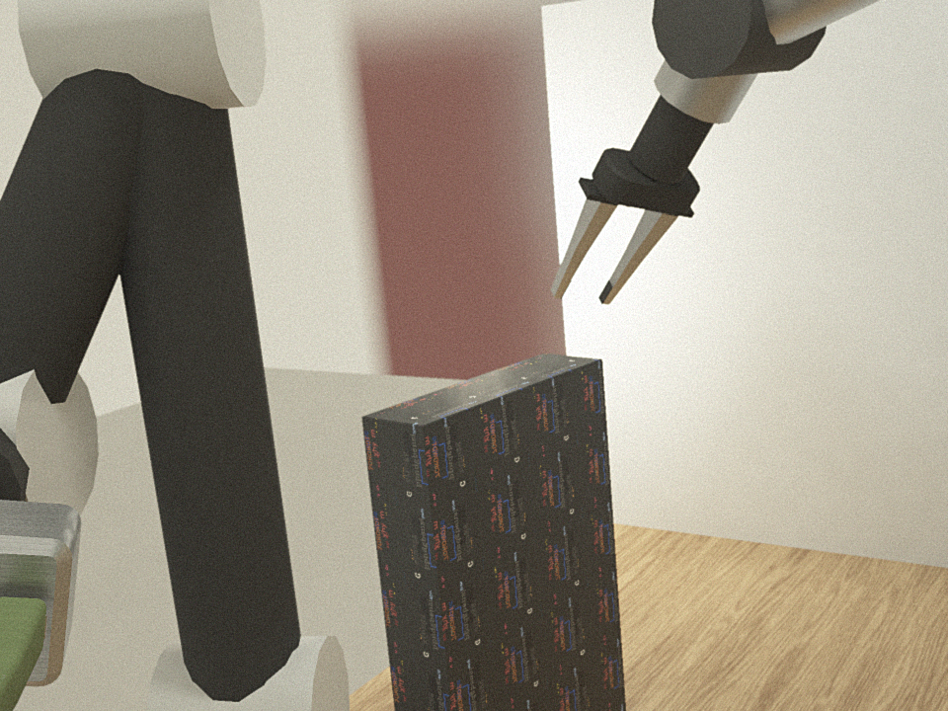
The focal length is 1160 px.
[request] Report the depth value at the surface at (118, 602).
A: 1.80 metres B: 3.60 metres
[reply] B
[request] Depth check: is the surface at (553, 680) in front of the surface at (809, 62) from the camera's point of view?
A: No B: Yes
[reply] B
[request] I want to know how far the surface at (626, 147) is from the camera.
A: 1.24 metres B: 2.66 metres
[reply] A
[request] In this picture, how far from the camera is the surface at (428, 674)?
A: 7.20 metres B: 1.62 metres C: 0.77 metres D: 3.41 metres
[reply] C
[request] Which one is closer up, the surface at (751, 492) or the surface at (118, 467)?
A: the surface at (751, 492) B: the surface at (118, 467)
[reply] A
